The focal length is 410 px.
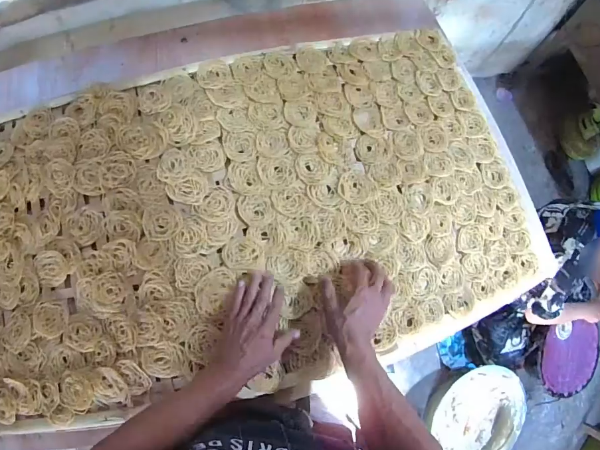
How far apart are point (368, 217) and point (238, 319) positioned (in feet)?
0.927

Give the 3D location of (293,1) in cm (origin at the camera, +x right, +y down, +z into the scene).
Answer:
(-0.7, -55.9, 91.6)

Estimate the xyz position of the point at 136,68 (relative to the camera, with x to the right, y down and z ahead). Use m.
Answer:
(-0.318, -0.301, 0.708)

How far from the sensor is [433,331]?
663mm

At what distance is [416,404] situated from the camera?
1264mm

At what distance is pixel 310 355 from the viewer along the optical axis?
62.6 cm

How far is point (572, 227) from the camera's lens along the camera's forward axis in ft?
3.268

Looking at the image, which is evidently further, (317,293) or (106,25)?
(106,25)

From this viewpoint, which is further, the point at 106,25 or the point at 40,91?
the point at 106,25

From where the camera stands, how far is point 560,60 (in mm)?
1643

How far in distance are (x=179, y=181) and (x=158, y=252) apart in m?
0.126

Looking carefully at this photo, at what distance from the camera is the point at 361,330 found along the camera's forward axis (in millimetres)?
555

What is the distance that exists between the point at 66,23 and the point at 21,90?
18.8 cm

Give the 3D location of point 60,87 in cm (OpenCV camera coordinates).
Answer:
(-48.0, -26.7, 68.4)

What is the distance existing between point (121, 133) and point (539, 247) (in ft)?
2.740

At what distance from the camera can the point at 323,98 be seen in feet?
2.458

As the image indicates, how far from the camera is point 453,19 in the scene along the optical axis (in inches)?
47.73

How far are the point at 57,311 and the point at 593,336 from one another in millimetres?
1665

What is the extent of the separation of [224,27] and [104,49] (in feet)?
0.846

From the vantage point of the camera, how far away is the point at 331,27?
0.825 m
